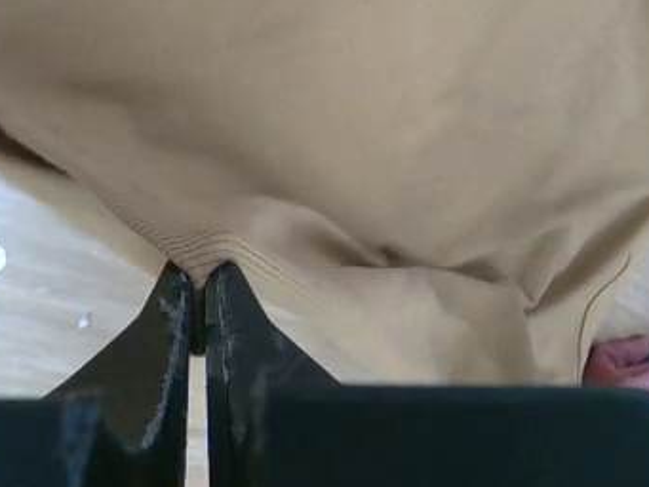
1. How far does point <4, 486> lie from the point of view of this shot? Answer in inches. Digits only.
1.2
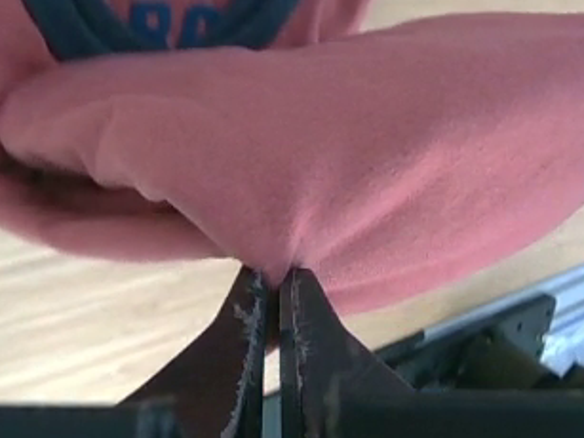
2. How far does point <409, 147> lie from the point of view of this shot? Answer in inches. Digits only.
6.2
